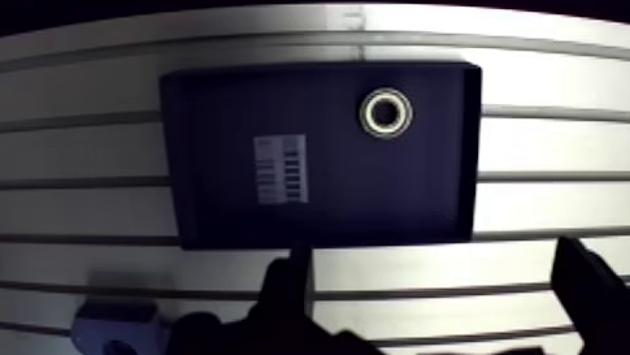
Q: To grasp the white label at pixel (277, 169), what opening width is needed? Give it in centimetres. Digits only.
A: 3.6
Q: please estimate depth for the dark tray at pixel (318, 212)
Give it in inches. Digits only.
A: 14.3
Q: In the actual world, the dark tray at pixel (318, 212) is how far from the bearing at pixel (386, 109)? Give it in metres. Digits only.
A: 0.089
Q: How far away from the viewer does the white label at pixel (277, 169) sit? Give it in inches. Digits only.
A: 13.8
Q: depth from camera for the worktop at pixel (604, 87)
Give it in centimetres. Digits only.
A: 34.1
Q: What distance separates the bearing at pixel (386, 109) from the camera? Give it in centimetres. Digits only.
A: 33.5
